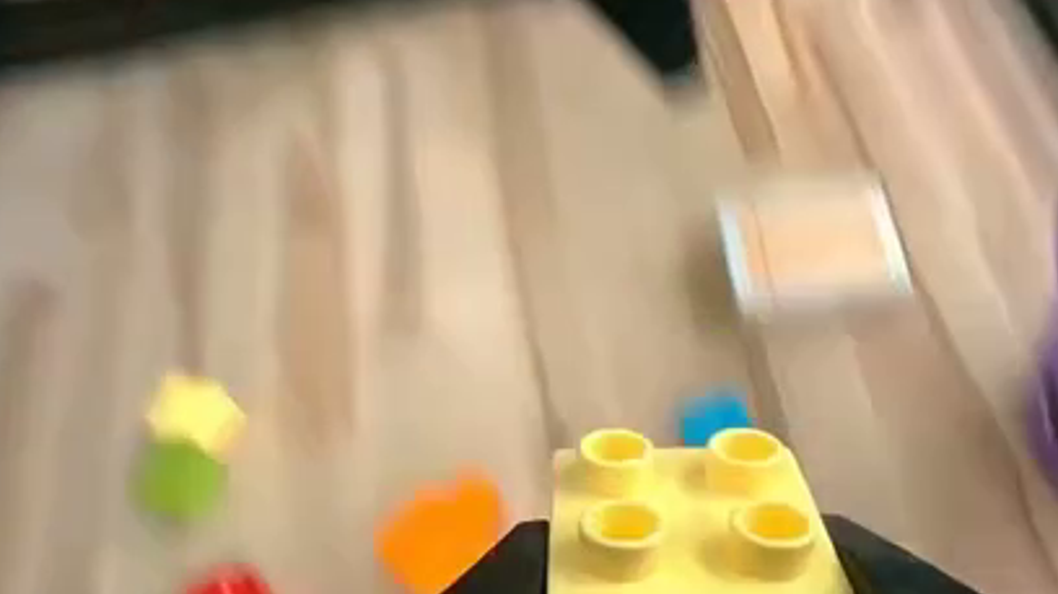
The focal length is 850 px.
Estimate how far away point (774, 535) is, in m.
0.096
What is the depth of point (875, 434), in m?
0.419
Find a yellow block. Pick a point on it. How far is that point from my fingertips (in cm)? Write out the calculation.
Where the fingertips would meet: pixel (698, 568), depth ≈ 10.9 cm
Yellow block: pixel (698, 584), depth ≈ 8.9 cm
Ahead = object depth - fingertip depth = 8.9 - 10.9 = -2.0 cm
Right of the fingertips ≈ -0.2 cm
Down from the fingertips ≈ -0.2 cm
Total distance = √(ahead² + right² + down²) = √((-2.0)² + (-0.2)² + (-0.2)²) = 2.0 cm
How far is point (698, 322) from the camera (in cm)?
45.5
